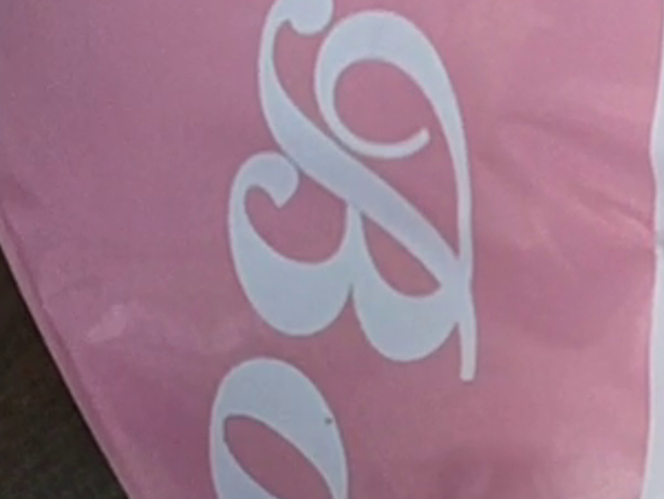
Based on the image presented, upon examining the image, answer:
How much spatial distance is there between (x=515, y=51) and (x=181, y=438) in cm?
9.6

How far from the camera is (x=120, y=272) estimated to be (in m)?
0.14

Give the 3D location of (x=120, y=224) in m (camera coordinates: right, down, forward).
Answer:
(-0.041, -0.005, 0.141)

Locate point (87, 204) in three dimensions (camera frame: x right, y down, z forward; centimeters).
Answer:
(-4.9, -1.0, 14.3)

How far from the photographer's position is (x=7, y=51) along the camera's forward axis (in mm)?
152

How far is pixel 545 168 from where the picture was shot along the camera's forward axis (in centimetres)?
13.3

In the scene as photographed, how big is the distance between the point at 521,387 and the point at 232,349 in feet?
0.17

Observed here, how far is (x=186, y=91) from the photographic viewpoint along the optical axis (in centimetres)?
14.3

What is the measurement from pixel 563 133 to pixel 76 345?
0.332ft

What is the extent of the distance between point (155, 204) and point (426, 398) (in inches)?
2.46

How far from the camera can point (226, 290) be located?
136 mm

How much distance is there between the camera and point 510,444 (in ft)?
0.41

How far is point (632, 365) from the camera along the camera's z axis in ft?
0.41

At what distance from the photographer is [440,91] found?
137 millimetres

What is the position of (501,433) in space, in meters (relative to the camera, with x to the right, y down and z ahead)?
(0.030, 0.033, 0.126)

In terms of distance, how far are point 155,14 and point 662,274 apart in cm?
11.3

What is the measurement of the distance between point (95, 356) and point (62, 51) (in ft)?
0.21

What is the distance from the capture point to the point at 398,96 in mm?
138
